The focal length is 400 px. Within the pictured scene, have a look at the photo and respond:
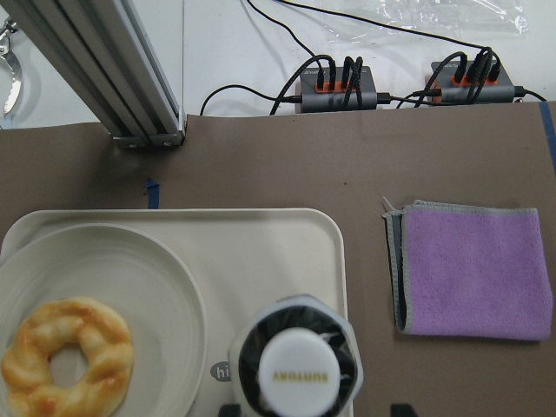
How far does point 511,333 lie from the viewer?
0.339 metres

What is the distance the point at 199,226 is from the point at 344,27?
0.373m

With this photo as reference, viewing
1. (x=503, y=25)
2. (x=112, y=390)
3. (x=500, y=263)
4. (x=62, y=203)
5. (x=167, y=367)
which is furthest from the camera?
(x=503, y=25)

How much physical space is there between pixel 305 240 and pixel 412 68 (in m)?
0.323

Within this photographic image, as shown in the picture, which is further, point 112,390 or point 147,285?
point 147,285

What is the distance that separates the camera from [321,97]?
1.633 feet

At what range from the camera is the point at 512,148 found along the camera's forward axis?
404mm

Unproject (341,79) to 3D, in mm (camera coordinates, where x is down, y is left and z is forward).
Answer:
(-160, -79, 505)

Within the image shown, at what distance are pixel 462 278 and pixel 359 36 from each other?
0.372 m

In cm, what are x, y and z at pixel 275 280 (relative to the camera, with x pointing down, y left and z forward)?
(6.6, 0.3, 36.3)

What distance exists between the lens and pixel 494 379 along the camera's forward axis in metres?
0.344

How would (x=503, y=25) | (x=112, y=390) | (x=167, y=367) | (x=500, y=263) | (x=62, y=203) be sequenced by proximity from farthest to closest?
(x=503, y=25) > (x=62, y=203) > (x=500, y=263) > (x=167, y=367) > (x=112, y=390)

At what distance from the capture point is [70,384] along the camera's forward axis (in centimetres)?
32.5

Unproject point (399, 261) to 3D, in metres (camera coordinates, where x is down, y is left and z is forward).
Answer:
(0.050, -0.110, 0.368)

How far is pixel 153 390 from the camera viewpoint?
1.086ft

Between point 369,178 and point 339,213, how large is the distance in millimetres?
47

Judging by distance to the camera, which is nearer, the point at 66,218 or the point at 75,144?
the point at 66,218

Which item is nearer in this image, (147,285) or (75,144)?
(147,285)

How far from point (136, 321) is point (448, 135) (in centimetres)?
34.6

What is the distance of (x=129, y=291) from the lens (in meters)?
0.352

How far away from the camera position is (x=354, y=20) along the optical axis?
57.1cm

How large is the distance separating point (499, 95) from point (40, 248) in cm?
53.3

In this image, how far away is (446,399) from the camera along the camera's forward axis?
1.112 ft
